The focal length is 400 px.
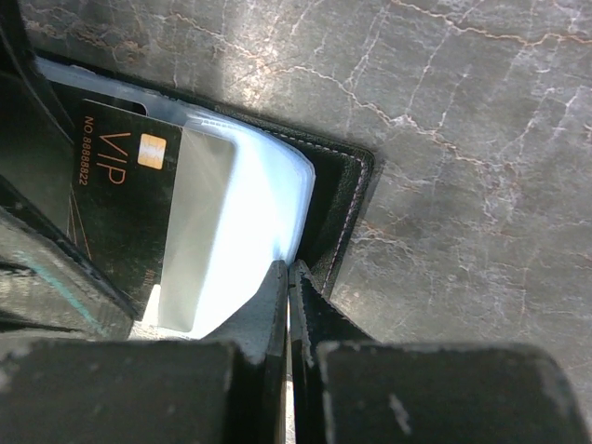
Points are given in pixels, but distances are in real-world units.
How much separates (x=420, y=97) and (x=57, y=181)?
130 millimetres

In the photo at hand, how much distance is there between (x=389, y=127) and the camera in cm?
13.3

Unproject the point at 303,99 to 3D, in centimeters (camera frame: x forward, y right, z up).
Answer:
(13.7, 0.3, 4.2)

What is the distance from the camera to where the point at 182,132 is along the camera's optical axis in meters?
0.140

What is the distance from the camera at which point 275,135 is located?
0.141 metres

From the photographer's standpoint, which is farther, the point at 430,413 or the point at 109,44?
the point at 109,44

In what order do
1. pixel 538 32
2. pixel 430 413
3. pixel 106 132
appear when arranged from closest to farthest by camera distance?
pixel 430 413
pixel 538 32
pixel 106 132

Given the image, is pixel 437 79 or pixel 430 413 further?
pixel 437 79

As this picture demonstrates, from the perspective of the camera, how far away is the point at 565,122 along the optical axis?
0.394ft

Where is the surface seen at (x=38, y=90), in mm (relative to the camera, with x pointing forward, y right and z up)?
(133, -86, 44)

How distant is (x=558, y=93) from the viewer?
118 millimetres

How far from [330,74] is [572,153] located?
0.079 m

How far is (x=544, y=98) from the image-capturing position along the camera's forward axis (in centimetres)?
12.0

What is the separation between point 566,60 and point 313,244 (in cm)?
9.6

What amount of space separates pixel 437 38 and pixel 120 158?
4.46 inches

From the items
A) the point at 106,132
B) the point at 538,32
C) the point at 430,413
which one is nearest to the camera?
the point at 430,413

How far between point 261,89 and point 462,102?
2.60 inches

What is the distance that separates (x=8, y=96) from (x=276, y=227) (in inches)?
3.77

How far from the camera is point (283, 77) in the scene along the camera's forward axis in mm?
136

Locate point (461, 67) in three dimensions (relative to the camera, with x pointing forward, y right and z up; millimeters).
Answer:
(123, 50, 47)

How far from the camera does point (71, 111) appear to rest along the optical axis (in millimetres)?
145

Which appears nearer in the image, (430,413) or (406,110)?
(430,413)

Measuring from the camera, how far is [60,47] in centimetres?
15.3
